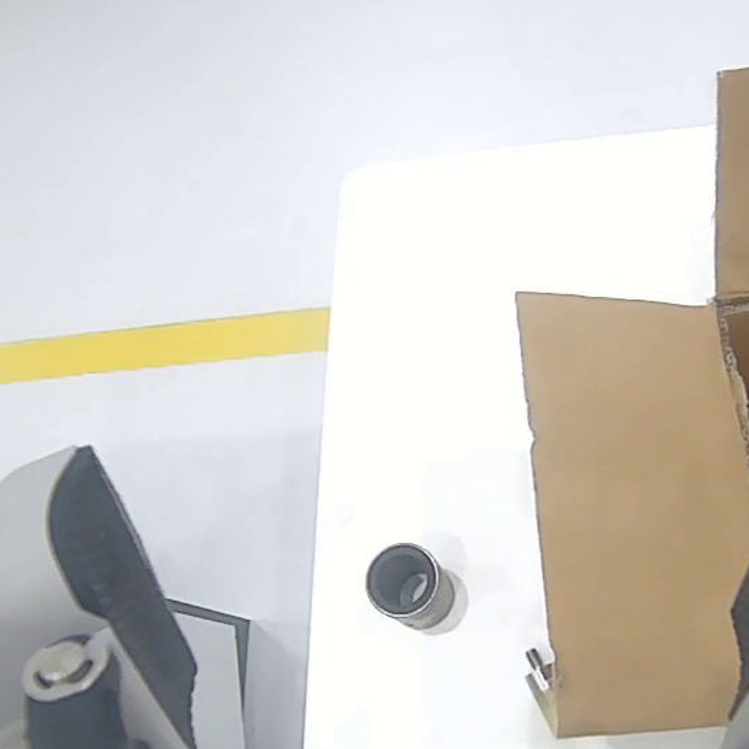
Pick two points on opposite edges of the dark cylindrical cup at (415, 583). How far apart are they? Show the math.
Physical span ≈ 4.8 cm
Endpoints: (386, 614), (437, 562)
Span in pixels = √((437 − 386)² + (614 − 562)²) = 73 px
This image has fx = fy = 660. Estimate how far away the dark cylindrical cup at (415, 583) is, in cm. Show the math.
Distance from the camera = focal length × physical span ÷ span in pixels = 660 × 4.8 ÷ 73 = 43.4 cm
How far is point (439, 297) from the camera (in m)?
0.597
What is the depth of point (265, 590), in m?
1.158
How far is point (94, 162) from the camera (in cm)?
155.3
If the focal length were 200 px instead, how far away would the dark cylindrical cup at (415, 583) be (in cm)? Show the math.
Distance from the camera = focal length × physical span ÷ span in pixels = 200 × 4.8 ÷ 73 = 13.2 cm
